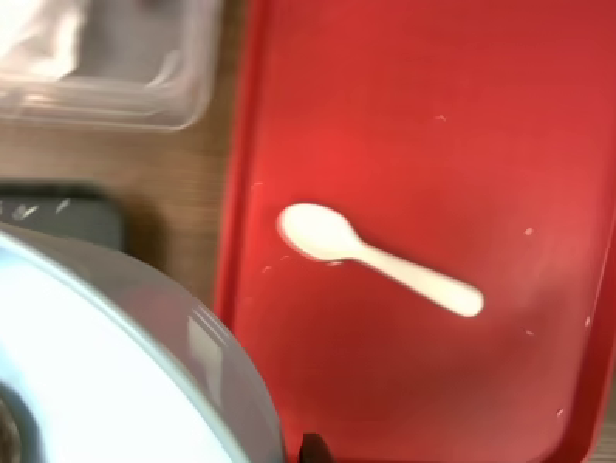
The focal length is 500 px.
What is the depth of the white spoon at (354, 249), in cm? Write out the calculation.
Real span ≈ 16.0 cm
Edges: (281, 213), (477, 312)
Span in the image = √((477 − 281)² + (312 − 213)²) = 220 px
Distance = focal length × real span ÷ span in the image = 500 × 16.0 ÷ 220 = 36.4 cm
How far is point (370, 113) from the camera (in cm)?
33.6
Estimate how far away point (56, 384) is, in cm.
10.9
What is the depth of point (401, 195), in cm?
34.7
